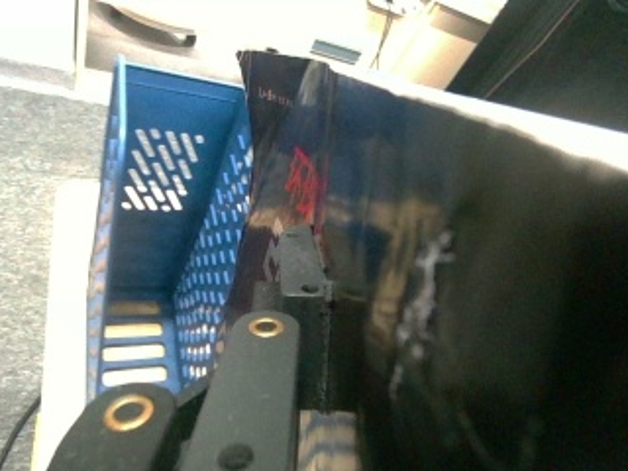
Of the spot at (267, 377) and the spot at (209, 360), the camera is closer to the spot at (267, 377).
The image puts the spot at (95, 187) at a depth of 50.1 cm.
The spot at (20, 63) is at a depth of 134.7 cm.
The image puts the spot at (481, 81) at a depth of 166.4 cm.
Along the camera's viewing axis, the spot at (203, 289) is 35.9 cm out.
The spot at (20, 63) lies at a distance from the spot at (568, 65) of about 192.6 cm.
